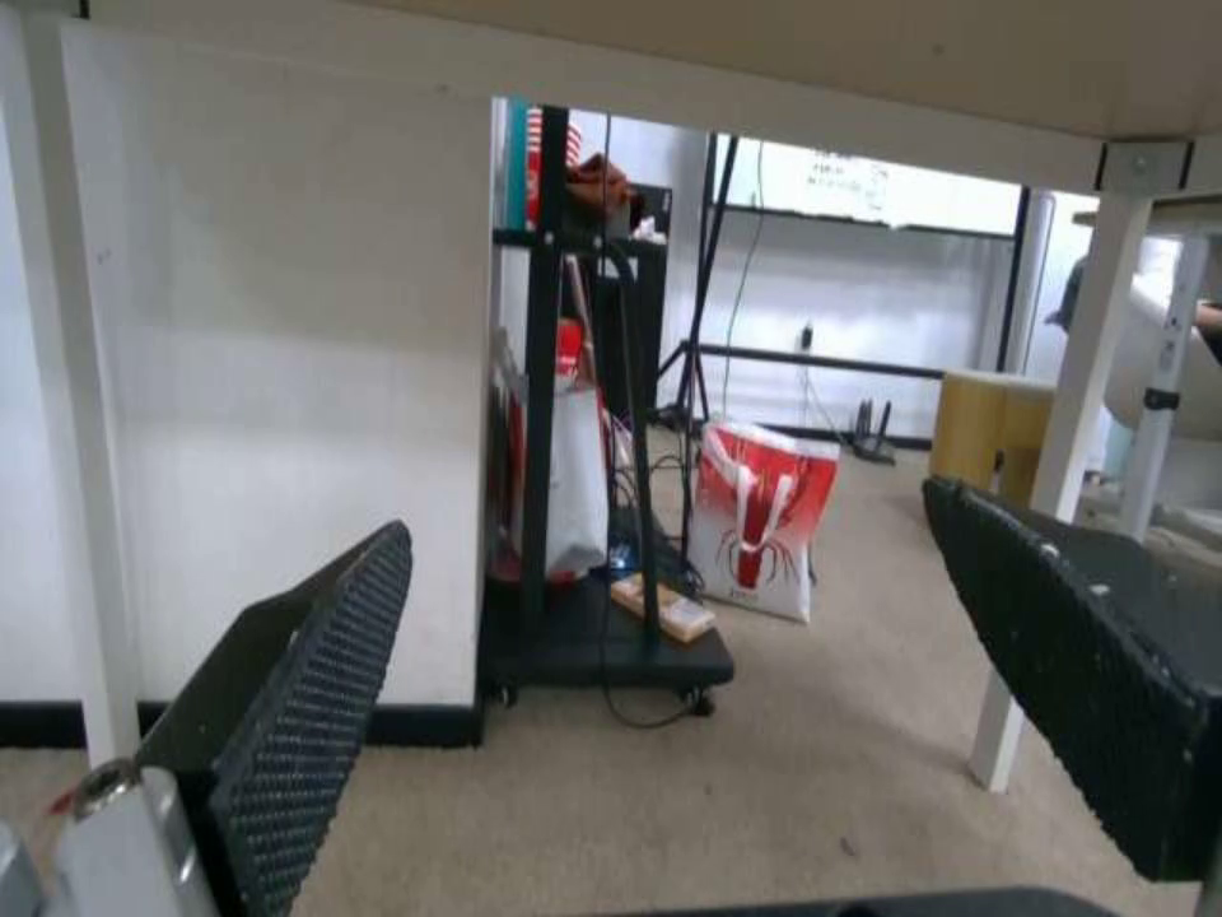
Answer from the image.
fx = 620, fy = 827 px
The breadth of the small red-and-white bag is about 0.266 m.
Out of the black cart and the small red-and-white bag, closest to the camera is the black cart.
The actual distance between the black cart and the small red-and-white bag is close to 0.426 m.
